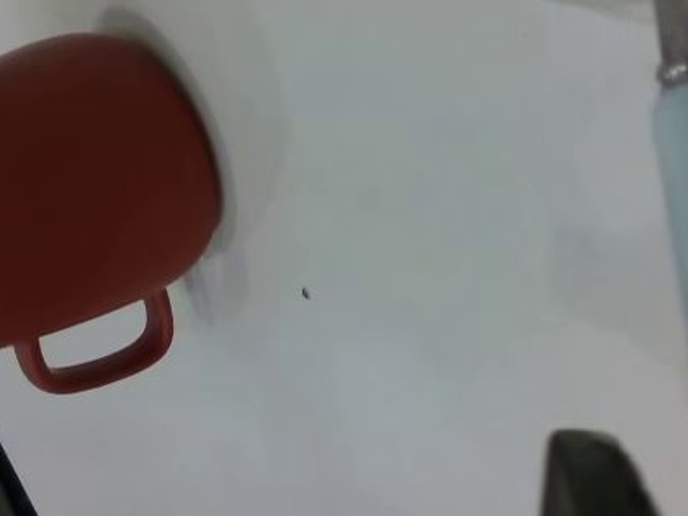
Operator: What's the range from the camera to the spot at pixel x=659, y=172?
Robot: 18.9 centimetres
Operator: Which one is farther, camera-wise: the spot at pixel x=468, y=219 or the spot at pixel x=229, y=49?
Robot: The spot at pixel x=229, y=49
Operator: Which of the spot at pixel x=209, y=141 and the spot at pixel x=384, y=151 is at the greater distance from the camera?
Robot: The spot at pixel x=209, y=141
